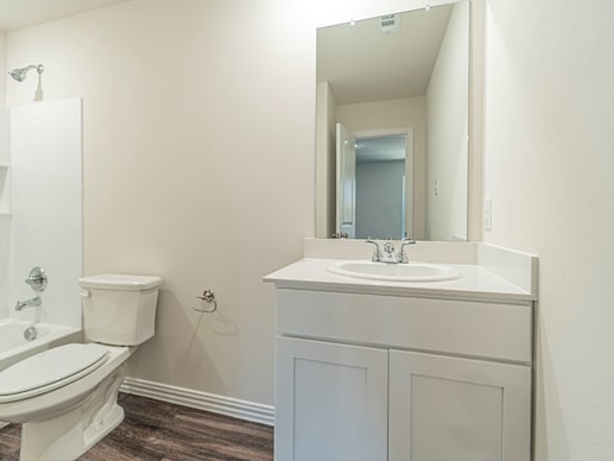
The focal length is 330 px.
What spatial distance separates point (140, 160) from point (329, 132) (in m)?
1.16

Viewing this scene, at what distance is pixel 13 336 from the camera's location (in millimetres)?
2147

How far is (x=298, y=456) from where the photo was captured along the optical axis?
1.19 meters

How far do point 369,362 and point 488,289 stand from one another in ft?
1.44

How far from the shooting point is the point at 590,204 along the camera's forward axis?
74 centimetres

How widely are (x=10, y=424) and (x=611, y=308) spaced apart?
257cm

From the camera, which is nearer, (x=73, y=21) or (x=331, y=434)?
(x=331, y=434)

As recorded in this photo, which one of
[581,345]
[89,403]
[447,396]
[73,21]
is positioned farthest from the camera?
[73,21]

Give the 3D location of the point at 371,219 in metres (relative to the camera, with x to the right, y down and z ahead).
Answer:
(0.32, -0.06, 1.68)

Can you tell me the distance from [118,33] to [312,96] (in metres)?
1.36

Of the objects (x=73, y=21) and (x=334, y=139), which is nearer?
(x=334, y=139)

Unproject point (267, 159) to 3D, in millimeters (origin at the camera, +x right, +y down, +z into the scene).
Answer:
(-213, -376, 1761)

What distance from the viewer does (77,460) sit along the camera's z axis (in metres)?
1.44

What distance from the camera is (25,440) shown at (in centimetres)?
136

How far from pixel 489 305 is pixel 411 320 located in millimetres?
230

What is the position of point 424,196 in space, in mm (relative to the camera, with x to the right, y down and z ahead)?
(559, -162, 1633)

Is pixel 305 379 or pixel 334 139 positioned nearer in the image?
pixel 305 379

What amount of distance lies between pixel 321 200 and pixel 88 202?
154 cm

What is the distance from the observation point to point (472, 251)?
1539 millimetres

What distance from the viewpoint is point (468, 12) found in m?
1.52

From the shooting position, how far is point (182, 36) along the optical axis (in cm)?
189

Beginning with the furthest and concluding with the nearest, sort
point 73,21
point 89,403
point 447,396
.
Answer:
point 73,21 → point 89,403 → point 447,396

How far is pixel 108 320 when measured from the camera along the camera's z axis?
5.86 ft
